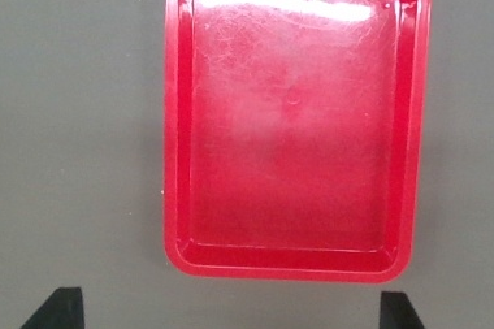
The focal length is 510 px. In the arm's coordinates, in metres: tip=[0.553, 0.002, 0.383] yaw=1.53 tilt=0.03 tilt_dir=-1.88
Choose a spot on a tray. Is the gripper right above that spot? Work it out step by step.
Tray: pixel (297, 57)
Spot straight below the gripper: (267, 135)
Error right in the image ≈ 0.033 m
Error up in the image ≈ 0.083 m
Image right, in the arm's axes = (cos(yaw), sin(yaw)) = (cos(1.53), sin(1.53)) = (0.041, 0.999)
Image up, in the arm's axes = (-sin(yaw), cos(yaw)) = (-0.999, 0.041)
Move = error right · image right + error up · image up = 0.033 · (0.041, 0.999) + 0.083 · (-0.999, 0.041) = (-0.082, 0.036) m
New position = tip + move = (0.553, 0.002) + (-0.082, 0.036) = (0.471, 0.038) m
Distance to move = √((-0.082)² + 0.036²) = 0.090 m
Lined up (within 0.02 m)? 0.090 ≥ 0.02, so no
